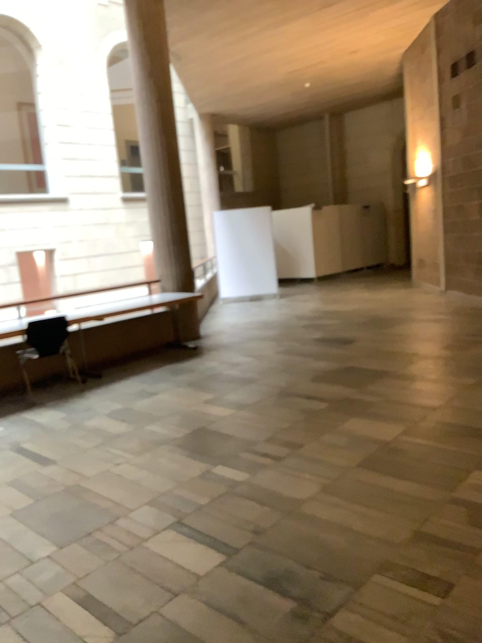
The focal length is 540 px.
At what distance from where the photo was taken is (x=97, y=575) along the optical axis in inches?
96.7

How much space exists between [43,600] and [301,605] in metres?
1.11

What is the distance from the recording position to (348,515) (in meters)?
2.76

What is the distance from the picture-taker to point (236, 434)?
3998 millimetres

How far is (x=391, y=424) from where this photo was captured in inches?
154

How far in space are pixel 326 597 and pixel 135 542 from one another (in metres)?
1.01

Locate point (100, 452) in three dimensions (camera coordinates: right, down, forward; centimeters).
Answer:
(-101, 95, 388)

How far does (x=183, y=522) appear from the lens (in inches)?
112

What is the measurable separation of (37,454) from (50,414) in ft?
3.11

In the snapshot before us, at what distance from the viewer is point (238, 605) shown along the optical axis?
2168 mm

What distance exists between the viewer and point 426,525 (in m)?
2.61

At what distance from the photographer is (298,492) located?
120 inches

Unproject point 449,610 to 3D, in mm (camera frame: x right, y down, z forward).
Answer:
(782, 1096, 2045)

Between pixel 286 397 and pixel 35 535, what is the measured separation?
243 cm

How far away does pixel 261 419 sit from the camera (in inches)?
168

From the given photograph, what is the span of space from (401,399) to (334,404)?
0.55m

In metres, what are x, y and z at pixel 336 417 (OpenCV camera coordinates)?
(0.72, 0.75, 4.16)
